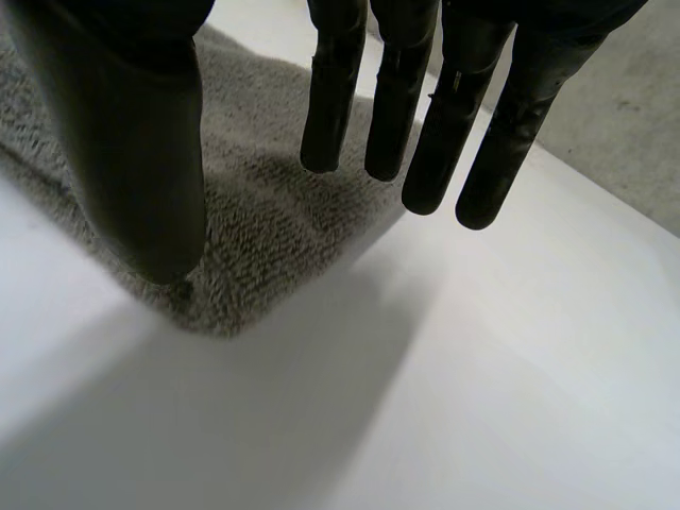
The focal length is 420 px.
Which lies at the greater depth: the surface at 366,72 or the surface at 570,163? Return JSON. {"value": "surface at 570,163"}
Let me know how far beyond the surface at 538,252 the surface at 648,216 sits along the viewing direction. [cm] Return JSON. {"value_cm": 31.3}
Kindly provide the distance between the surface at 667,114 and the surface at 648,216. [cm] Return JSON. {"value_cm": 14.9}
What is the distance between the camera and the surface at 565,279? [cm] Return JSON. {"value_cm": 30.4}
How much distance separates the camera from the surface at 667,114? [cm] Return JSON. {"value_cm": 57.3}
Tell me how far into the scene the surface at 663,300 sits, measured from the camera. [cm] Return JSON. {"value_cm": 37.5}
